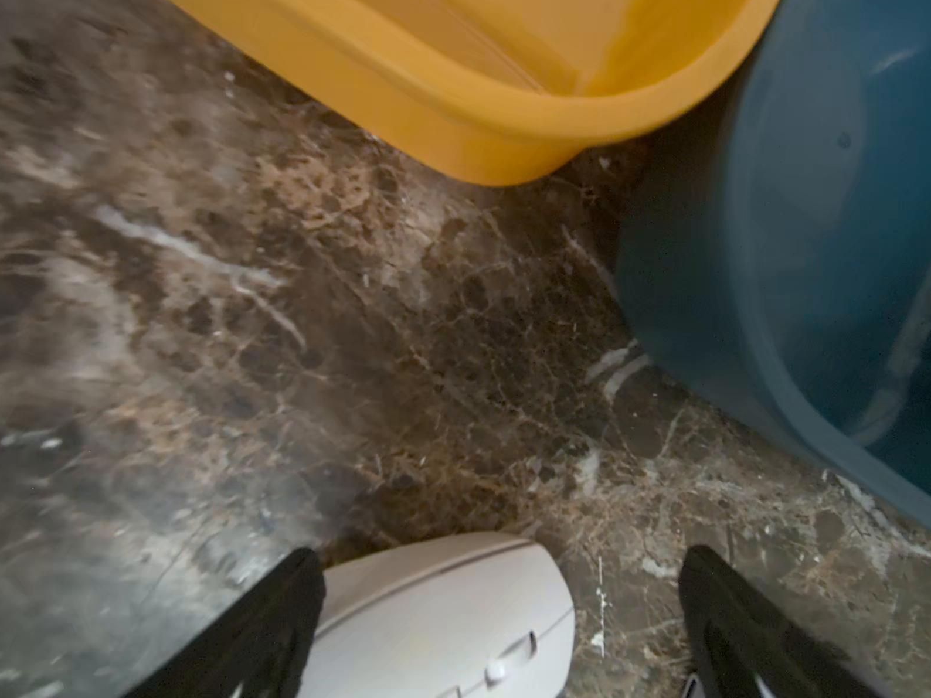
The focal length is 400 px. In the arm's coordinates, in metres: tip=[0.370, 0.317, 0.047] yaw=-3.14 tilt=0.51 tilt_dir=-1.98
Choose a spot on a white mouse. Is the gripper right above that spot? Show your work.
White mouse: pixel (427, 622)
Where the gripper would land: (479, 508)
Offset right in the picture ≈ -0.018 m
Offset up in the picture ≈ -0.016 m
Picture right, in the arm's axes = (cos(yaw), sin(yaw)) = (cos(-3.14), sin(-3.14)) = (-1.000, -0.002)
Picture up, in the arm's axes = (-sin(yaw), cos(yaw)) = (0.002, -1.000)
Move = offset right · picture right + offset up · picture up = -0.018 · (-1.000, -0.002) + (-0.016) · (0.002, -1.000) = (0.018, 0.016) m
Goal = tip + move = (0.370, 0.317) + (0.018, 0.016) = (0.388, 0.333) m
Distance to move = √(0.018² + 0.016²) = 0.024 m
Lined up (within 0.02 m)? 0.024 ≥ 0.02, so no
